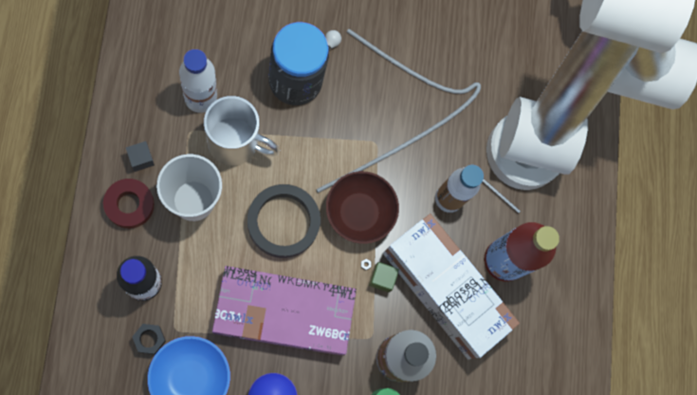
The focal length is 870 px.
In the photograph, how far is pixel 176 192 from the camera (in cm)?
125.7

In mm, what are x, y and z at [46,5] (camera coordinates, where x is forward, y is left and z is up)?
(1971, 682, 434)

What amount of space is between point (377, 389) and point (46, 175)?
1.012 meters

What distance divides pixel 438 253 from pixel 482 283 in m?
0.074

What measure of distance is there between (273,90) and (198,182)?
0.176 metres

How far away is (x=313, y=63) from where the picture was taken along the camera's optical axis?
118.8cm

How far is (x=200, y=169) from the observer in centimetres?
121.4

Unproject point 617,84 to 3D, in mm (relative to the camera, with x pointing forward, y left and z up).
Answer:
(1124, -348, 145)

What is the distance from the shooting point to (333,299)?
47.72 inches

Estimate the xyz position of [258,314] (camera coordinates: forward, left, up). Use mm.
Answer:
(1196, 124, -161)

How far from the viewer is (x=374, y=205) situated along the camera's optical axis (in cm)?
128.6

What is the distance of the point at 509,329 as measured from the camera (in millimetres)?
1202

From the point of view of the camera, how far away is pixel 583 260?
4.296ft

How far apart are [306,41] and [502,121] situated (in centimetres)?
32.5

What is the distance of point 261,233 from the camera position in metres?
1.238

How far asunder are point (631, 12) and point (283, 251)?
1.850 feet

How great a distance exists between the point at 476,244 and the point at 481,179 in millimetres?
156

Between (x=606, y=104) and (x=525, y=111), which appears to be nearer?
(x=525, y=111)

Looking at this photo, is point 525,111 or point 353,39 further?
point 353,39

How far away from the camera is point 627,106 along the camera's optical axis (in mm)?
2081
